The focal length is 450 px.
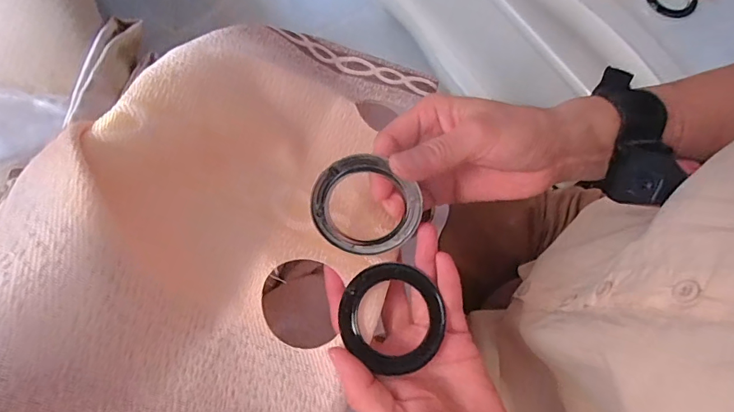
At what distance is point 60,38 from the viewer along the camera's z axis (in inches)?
21.46

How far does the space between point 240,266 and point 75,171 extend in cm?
10.2

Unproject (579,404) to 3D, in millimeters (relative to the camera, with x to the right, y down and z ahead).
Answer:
(148, 139, 311)

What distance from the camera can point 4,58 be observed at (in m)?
0.52

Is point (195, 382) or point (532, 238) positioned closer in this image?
point (195, 382)

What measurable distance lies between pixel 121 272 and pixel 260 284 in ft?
0.26

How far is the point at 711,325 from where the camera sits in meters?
0.19

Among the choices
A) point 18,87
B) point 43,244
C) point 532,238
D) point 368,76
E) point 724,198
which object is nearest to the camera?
point 43,244

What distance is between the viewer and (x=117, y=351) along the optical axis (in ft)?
0.71

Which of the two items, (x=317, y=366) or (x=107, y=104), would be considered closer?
(x=317, y=366)

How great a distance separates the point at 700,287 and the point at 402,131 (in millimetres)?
167

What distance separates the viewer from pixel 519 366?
357 mm

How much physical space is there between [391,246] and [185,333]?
0.13 metres

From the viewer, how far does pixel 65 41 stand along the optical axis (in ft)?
1.79

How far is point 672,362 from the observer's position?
0.646 ft

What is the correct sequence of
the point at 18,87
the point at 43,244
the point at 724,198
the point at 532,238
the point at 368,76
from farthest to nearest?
the point at 18,87 > the point at 532,238 > the point at 368,76 > the point at 724,198 > the point at 43,244

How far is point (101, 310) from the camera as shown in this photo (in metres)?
0.20

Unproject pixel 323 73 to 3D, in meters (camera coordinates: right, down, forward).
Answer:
(-0.035, -0.106, 0.355)

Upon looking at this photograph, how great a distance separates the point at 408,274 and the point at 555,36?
0.52 meters

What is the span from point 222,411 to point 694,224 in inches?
10.12

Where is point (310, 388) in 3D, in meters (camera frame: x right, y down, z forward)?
(-0.032, 0.104, 0.254)

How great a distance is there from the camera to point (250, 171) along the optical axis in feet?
0.89
